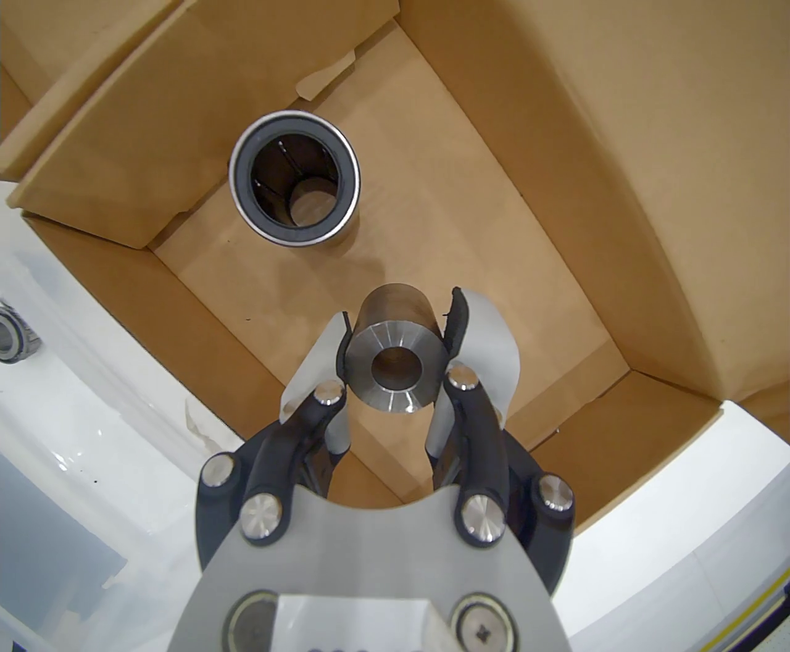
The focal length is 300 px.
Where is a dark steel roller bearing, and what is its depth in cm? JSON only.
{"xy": [294, 170], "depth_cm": 15.2}
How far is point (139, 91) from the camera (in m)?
0.113
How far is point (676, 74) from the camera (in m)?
0.097
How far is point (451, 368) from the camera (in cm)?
8.9
